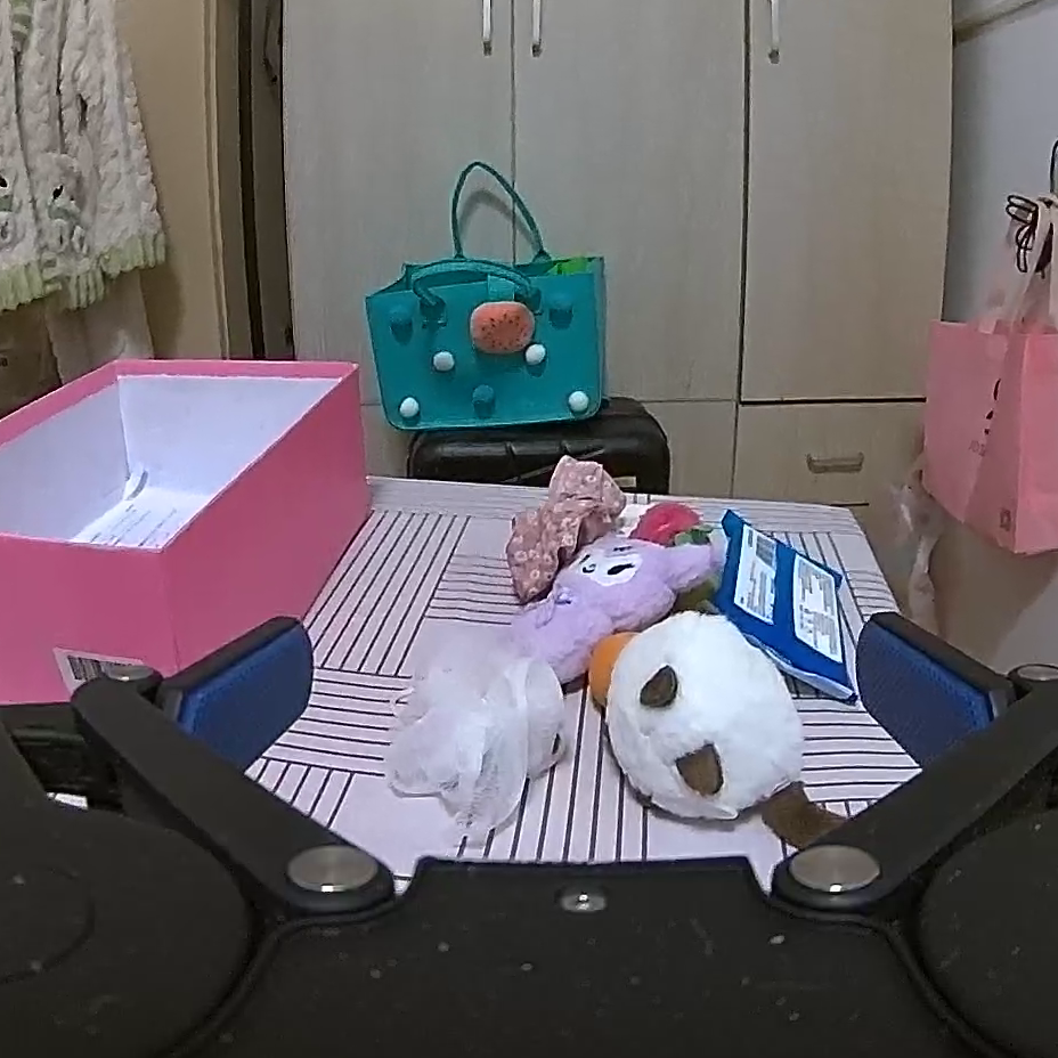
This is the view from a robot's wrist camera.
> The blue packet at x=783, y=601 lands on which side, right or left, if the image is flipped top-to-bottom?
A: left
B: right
B
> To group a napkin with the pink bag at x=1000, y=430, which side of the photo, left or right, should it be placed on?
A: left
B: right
B
